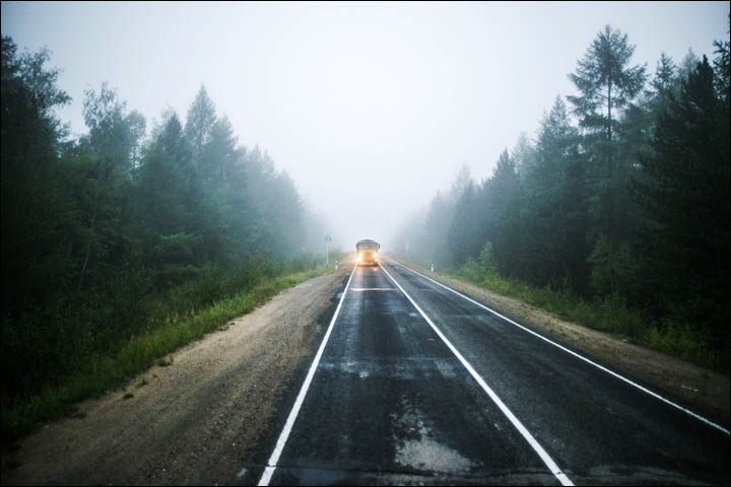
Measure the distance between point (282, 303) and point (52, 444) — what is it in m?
9.99

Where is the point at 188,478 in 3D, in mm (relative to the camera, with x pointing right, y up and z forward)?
(-2087, -2768, 3574)

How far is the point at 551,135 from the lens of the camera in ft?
86.0

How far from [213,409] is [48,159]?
42.0 feet

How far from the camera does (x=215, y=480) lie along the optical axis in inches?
140

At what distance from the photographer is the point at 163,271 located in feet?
59.3

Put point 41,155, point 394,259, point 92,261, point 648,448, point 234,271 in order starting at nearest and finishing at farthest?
1. point 648,448
2. point 41,155
3. point 92,261
4. point 234,271
5. point 394,259

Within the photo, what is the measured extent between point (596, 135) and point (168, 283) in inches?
1042

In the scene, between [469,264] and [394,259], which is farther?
[394,259]

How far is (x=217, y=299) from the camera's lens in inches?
542

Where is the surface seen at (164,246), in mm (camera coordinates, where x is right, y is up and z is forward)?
(-11872, -150, 17969)

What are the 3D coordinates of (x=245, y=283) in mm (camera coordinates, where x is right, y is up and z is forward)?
(-6863, -2288, 17312)

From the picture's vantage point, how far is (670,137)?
10188mm

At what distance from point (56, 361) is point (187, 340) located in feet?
8.46

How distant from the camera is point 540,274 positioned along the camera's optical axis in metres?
18.8

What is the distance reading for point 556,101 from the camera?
27.3 meters

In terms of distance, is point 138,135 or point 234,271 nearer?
point 234,271

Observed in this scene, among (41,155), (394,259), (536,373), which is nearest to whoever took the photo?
(536,373)

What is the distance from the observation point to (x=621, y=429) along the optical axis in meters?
4.66

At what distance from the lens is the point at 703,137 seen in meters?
9.15

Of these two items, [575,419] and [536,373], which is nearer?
[575,419]

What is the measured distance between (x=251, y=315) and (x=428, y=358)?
761 cm

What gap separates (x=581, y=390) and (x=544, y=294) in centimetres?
1181
